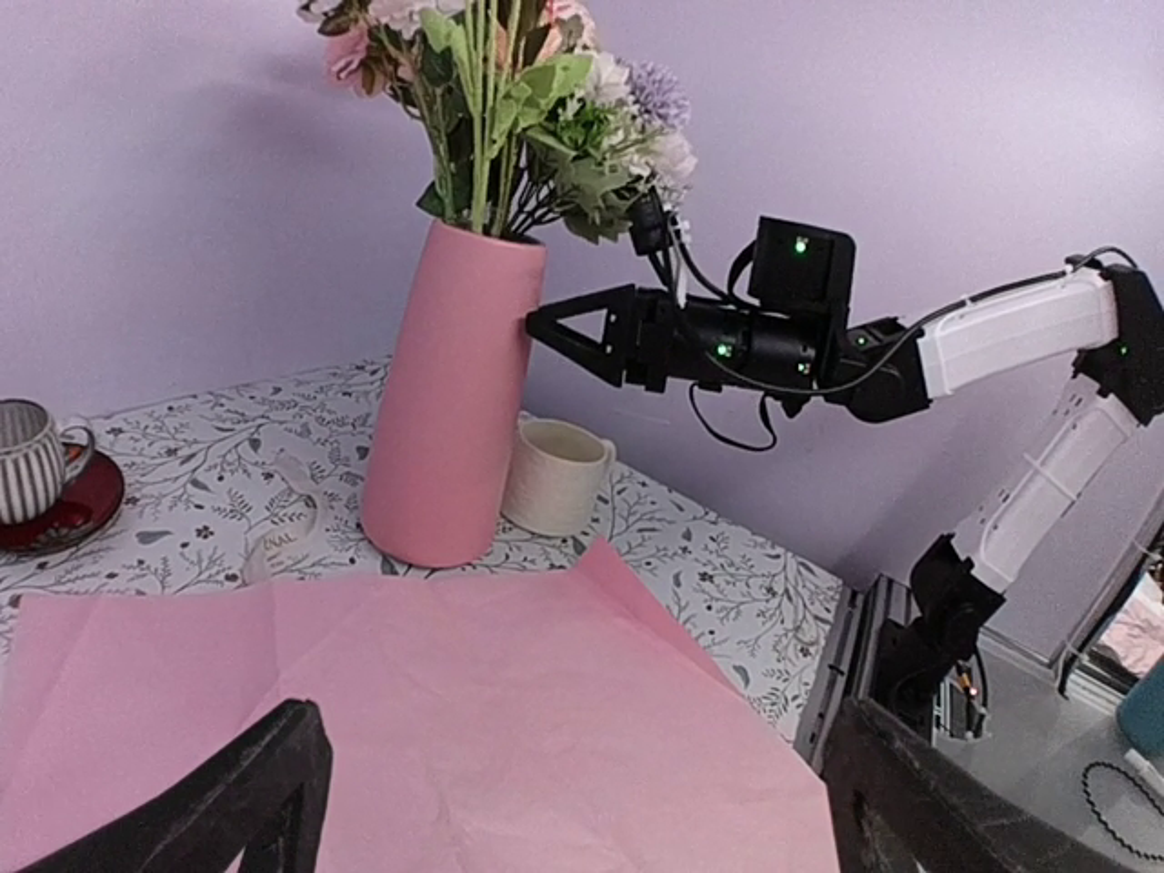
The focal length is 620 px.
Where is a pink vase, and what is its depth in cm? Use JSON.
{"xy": [439, 464], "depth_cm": 45.8}
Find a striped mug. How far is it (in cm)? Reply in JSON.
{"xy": [46, 462], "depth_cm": 35.2}
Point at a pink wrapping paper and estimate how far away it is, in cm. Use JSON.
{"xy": [531, 722], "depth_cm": 38.7}
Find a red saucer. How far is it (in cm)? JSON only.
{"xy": [86, 508], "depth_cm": 39.6}
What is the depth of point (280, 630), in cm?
37.9
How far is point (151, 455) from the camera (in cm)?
50.5
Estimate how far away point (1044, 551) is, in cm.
60.0
